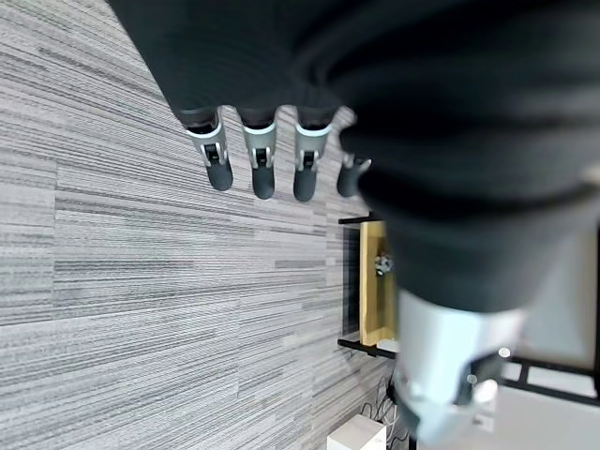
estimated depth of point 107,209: 595 millimeters.
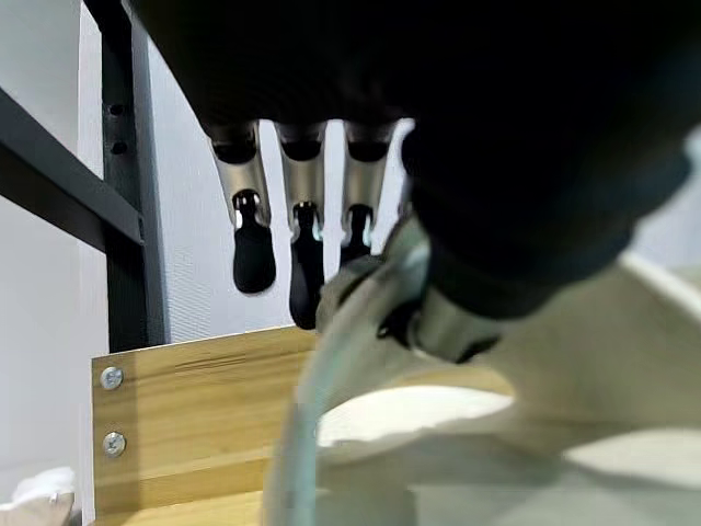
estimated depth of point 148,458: 121 millimeters.
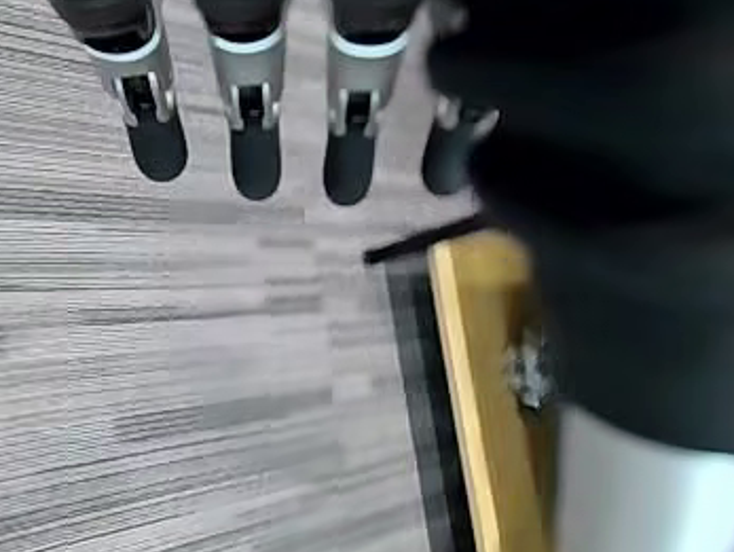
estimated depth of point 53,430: 616 millimeters.
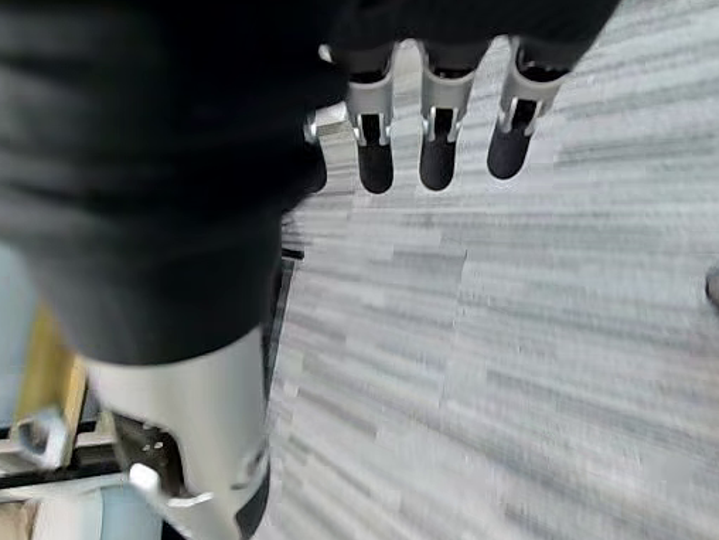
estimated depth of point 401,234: 949 millimeters.
